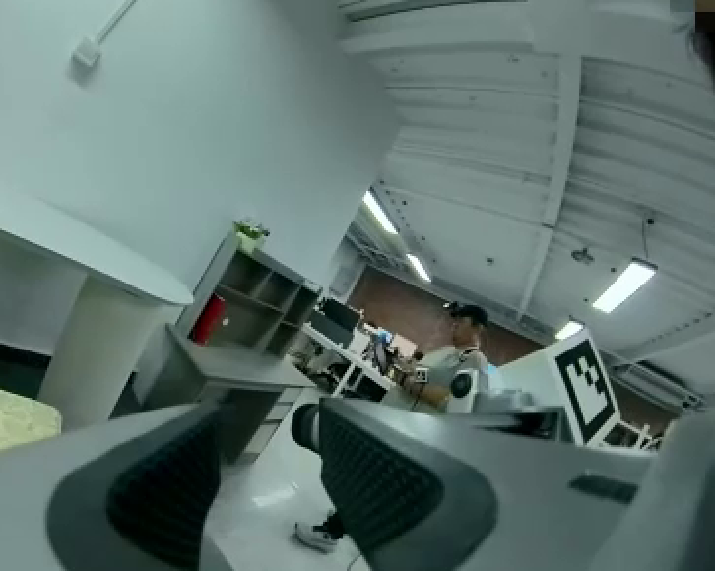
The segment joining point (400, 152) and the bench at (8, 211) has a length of 3.2 m.
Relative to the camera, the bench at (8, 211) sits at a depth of 0.4 m.
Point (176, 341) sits 1.4 m from the camera.
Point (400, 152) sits 3.0 m from the camera.
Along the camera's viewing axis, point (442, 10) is 1.3 m out.
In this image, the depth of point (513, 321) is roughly 5.2 m.
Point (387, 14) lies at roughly 1.4 m from the camera.
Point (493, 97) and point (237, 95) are 1.6 m apart.
